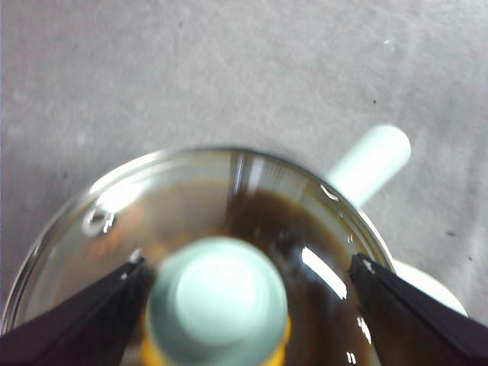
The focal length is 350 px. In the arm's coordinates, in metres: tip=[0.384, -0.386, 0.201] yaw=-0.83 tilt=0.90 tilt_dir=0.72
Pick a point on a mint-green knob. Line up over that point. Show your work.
Mint-green knob: pixel (217, 301)
Where the gripper would land: (252, 266)
Offset right in the image ≈ -0.011 m
Offset up in the image ≈ -0.013 m
Image right, in the arm's axes = (cos(yaw), sin(yaw)) = (cos(-0.83), sin(-0.83)) = (0.675, -0.738)
Image up, in the arm's axes = (-sin(yaw), cos(yaw)) = (0.738, 0.675)
Move = offset right × image right + offset up × image up = -0.011 × (0.675, -0.738) + (-0.013) × (0.738, 0.675) = (-0.017, -0.001) m
Goal = tip + move = (0.384, -0.386) + (-0.017, -0.001) = (0.367, -0.387) m
Length of the move = √((-0.017)² + (-0.001)²) = 0.017 m
Lined up to begin with (within 0.02 m)? 0.017 < 0.02, so yes
